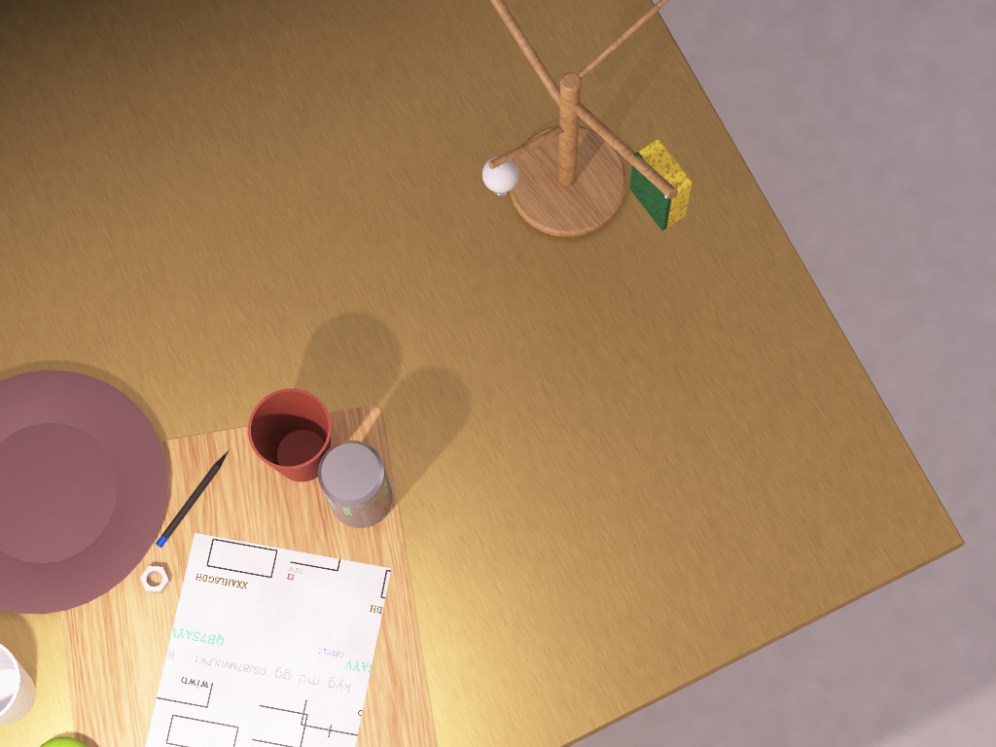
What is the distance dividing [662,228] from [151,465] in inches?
23.33

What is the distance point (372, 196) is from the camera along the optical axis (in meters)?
2.127

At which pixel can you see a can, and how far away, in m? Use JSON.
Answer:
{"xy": [355, 483], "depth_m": 1.910}

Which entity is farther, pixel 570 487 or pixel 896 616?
pixel 896 616

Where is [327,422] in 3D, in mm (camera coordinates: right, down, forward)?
(-172, 49, 1950)

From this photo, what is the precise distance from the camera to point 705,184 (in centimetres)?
212.3

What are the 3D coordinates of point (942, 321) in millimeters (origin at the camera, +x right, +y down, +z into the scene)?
(646, -76, 2808)

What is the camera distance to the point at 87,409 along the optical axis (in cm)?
205.3

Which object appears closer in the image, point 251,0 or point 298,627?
point 298,627

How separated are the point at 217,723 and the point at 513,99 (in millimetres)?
750

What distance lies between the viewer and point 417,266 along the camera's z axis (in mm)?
2104

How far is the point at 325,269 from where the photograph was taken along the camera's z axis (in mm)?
2105

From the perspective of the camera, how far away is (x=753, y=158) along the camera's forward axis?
2885mm

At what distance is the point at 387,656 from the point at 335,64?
66.7 cm

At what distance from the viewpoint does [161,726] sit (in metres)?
1.969

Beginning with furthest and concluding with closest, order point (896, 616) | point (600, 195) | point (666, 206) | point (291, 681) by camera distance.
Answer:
point (896, 616) > point (600, 195) > point (291, 681) > point (666, 206)

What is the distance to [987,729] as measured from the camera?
2644mm

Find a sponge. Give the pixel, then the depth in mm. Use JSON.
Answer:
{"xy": [655, 195], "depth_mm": 1856}

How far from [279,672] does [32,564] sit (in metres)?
0.284
